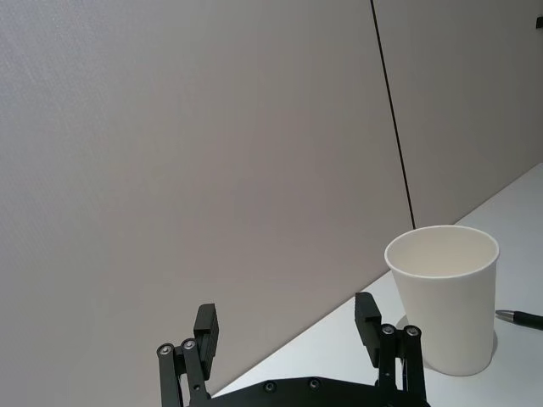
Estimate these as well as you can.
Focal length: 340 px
Of the surface at (202,192) and the surface at (529,259), the camera is farther from the surface at (529,259).
A straight line from the pen holder located at (443,297) to the surface at (202,192) would be 22.7 cm long.
In this image, the depth of the surface at (158,55) is roughly 29.3 cm.
Measured in 3D, the distance from the surface at (158,55) to the surface at (529,259) is 48.1 cm.
By my estimate, the surface at (408,281) is 26.2 cm from the camera.
Looking through the camera, the pen holder located at (443,297) is about 25.8 cm away.
The straight-line distance between the surface at (24,88) and the surface at (408,281) is 32.8 cm.
